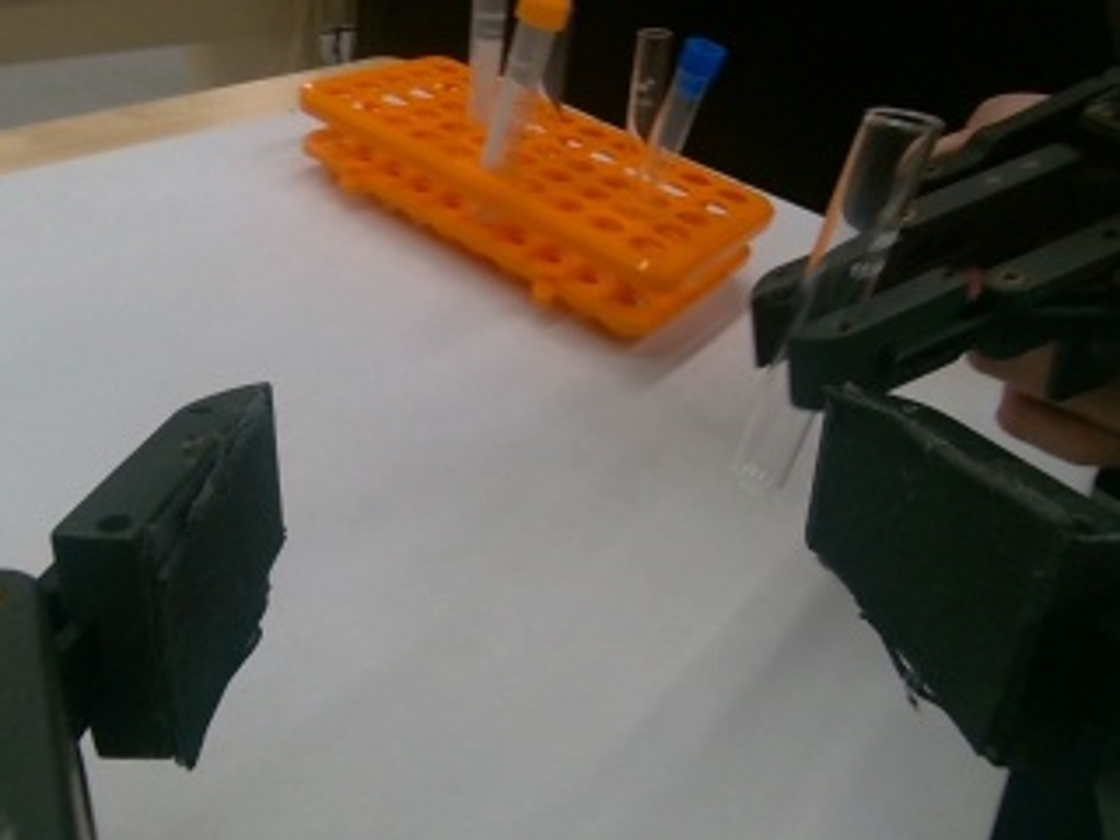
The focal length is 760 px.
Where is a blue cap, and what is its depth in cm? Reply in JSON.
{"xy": [701, 54], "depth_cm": 30.3}
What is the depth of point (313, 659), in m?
0.220
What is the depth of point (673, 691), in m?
0.229
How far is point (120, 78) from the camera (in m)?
1.563
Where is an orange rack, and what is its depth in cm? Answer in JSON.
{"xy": [621, 239], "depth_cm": 33.7}
